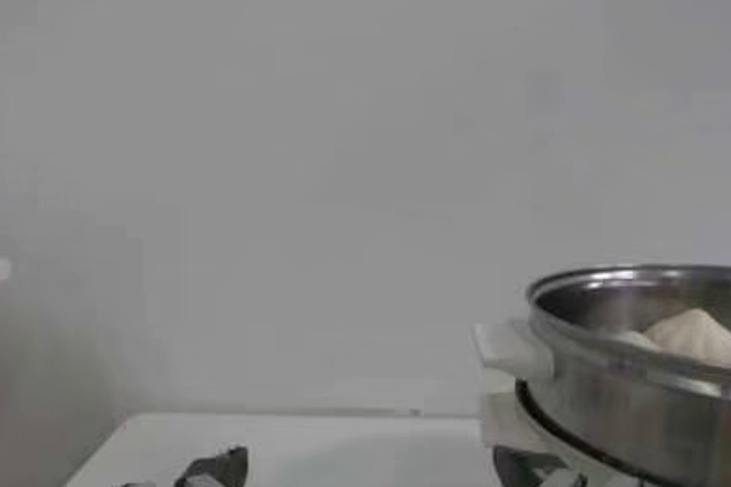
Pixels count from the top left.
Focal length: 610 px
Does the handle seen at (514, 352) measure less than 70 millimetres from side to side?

Yes

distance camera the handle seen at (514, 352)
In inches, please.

15.5 inches

